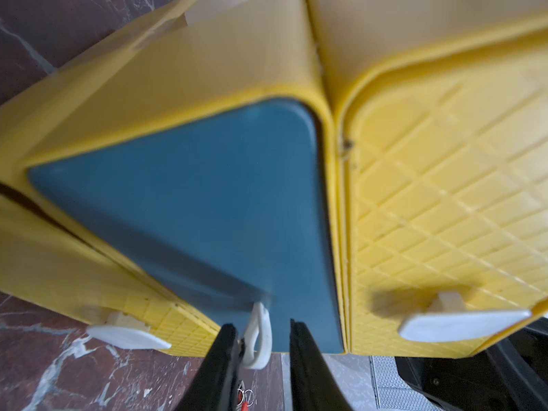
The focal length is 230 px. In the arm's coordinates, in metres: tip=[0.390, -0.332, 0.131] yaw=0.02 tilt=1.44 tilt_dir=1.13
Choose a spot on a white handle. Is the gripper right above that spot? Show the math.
White handle: at (259, 319)
Going straight down, the gripper lands at: (104, 342)
Gap right in the image ≈ -0.007 m, ignoring height (the point only appears right of the landing spot because of the viewpoint)
Gap up in the image ≈ 0.004 m
Image right, in the arm's axes = (cos(yaw), sin(yaw)) = (cos(0.02), sin(0.02)) = (1.000, 0.020)
Image up, in the arm's axes = (-sin(yaw), cos(yaw)) = (-0.020, 1.000)
Move = gap right × image right + gap up × image up = -0.007 × (1.000, 0.020) + 0.004 × (-0.020, 1.000) = (-0.007, 0.004) m
Target = tip + move = (0.390, -0.332) + (-0.007, 0.004) = (0.383, -0.328) m
Distance to move = √((-0.007)² + 0.004²) = 0.008 m
Lined up (within 0.02 m)? 0.008 < 0.02, so yes
